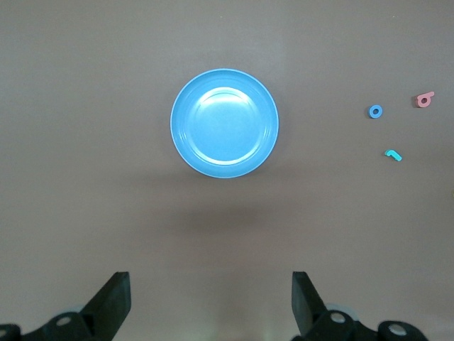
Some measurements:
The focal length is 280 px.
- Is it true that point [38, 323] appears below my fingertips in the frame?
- yes
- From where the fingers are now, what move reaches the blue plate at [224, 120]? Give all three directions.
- 0.1 cm right, 13.0 cm up, 36.7 cm forward
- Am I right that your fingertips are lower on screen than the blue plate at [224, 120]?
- yes
